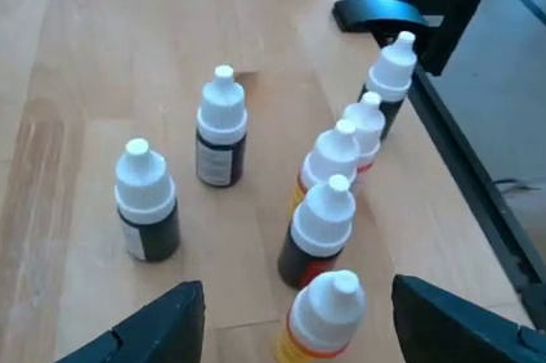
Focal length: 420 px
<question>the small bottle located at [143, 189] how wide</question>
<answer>Just about 1.7 cm.</answer>
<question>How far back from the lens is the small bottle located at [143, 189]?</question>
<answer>11.7 cm, roughly.</answer>
